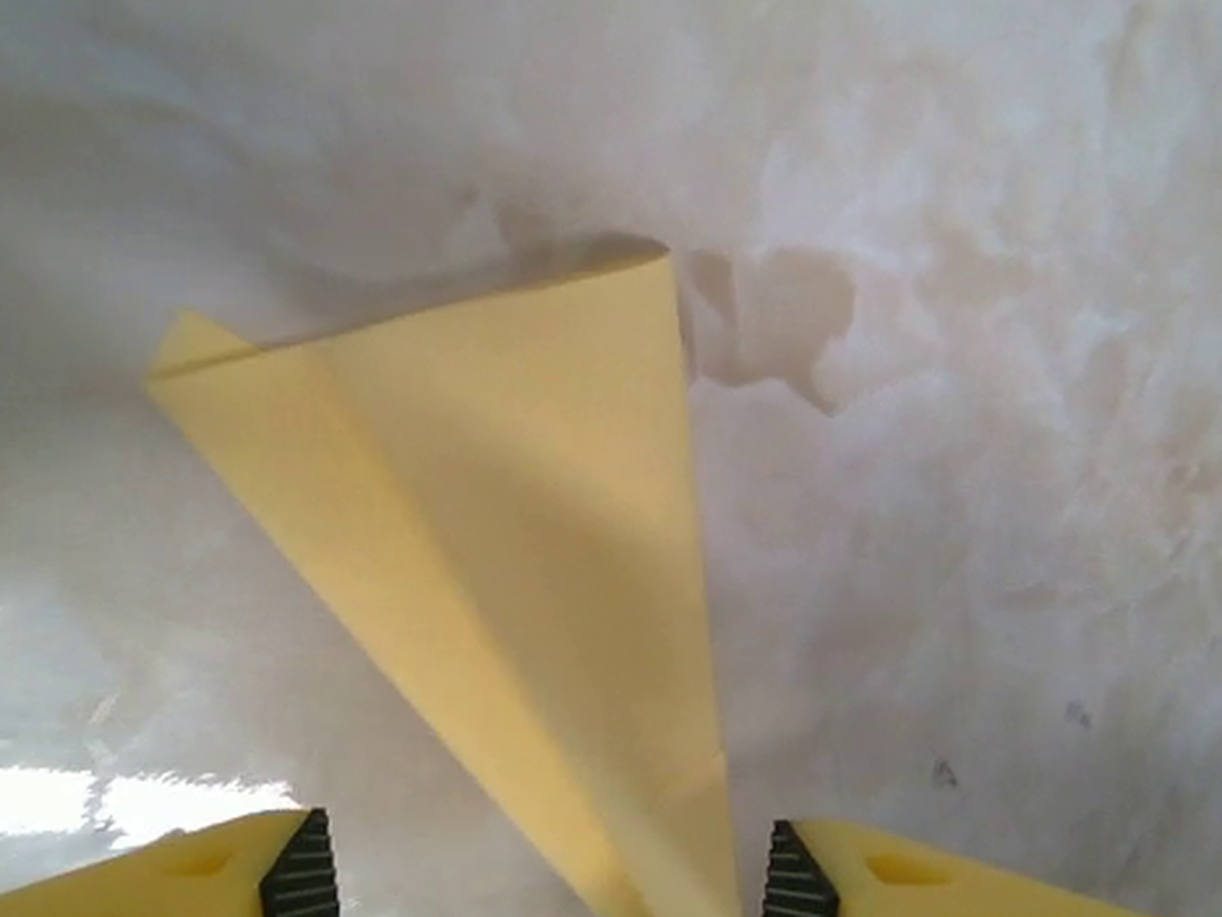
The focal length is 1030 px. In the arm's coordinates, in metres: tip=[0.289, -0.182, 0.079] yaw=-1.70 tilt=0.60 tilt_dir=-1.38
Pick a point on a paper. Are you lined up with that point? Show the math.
Paper: pixel (510, 534)
Going straight down, the gripper lands at: (296, 616)
Offset right in the image ≈ 0.034 m
Offset up in the image ≈ 0.006 m
Image right, in the arm's axes = (cos(yaw), sin(yaw)) = (cos(-1.70), sin(-1.70)) = (-0.129, -0.992)
Image up, in the arm's axes = (-sin(yaw), cos(yaw)) = (0.992, -0.129)
Move = offset right × image right + offset up × image up = 0.034 × (-0.129, -0.992) + 0.006 × (0.992, -0.129) = (0.002, -0.035) m
New position = tip + move = (0.289, -0.182) + (0.002, -0.035) = (0.291, -0.217) m
Distance to move = √(0.002² + (-0.035)²) = 0.035 m
Lined up (within 0.02 m)? 0.035 ≥ 0.02, so no
